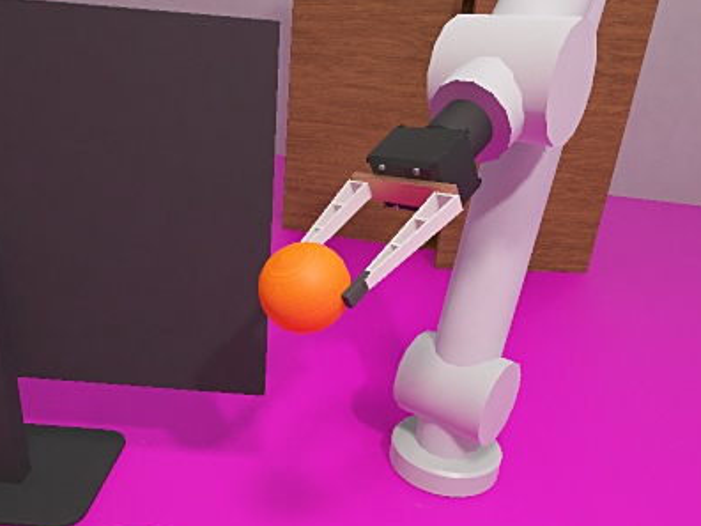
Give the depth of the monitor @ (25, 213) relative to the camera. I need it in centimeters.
55.2
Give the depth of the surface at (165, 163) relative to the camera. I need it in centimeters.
54.0
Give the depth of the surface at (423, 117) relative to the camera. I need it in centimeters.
156.6
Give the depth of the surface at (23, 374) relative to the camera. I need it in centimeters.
60.3
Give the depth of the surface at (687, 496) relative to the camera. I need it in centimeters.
72.5
